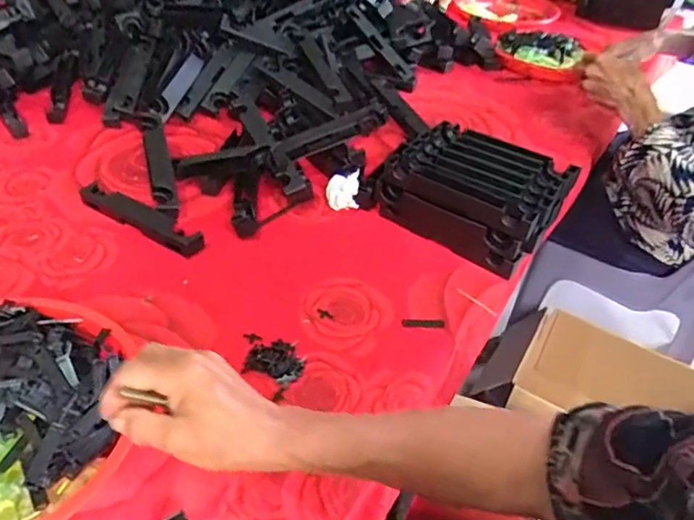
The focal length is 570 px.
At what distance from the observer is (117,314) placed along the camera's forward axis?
1.986ft

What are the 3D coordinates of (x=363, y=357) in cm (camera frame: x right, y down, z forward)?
(1.7, 10.1, 59.0)

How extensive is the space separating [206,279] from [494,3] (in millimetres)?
1233

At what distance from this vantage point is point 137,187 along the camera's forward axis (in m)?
0.809

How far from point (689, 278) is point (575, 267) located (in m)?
0.184

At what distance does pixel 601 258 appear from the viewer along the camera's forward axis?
1.042m

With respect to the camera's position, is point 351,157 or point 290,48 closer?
point 351,157

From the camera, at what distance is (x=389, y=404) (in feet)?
1.805

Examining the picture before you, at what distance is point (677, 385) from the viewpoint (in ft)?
3.597

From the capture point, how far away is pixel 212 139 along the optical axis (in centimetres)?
94.9

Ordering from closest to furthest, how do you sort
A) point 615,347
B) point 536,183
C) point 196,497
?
1. point 196,497
2. point 536,183
3. point 615,347

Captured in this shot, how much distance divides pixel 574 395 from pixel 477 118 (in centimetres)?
59.9

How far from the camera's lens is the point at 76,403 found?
41.8 cm

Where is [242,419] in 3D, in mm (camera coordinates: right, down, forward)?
(-65, 99, 352)

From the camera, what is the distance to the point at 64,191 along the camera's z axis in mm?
783

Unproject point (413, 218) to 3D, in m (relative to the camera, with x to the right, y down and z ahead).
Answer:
(0.087, -0.054, 0.747)

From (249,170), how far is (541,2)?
3.615ft

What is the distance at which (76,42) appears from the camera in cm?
107.1

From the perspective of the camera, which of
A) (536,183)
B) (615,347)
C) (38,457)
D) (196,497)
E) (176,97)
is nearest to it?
(38,457)

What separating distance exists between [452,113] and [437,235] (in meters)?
0.441

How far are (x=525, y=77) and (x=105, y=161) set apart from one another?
2.759ft

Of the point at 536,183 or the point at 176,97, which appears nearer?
the point at 536,183

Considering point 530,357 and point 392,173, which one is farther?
point 530,357
